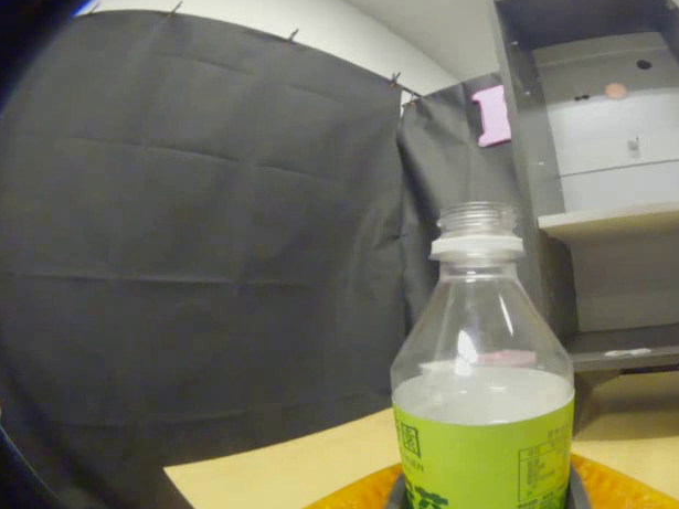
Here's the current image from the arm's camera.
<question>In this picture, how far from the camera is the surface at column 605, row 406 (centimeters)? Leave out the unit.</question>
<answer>43.4</answer>
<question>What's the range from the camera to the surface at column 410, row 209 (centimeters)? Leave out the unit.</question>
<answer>128.6</answer>
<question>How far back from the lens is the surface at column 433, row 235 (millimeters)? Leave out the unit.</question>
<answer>1195</answer>
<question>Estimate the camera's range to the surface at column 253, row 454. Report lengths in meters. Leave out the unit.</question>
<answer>0.490</answer>
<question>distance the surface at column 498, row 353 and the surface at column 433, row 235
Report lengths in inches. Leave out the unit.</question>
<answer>45.2</answer>
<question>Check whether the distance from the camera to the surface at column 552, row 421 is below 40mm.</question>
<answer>no</answer>
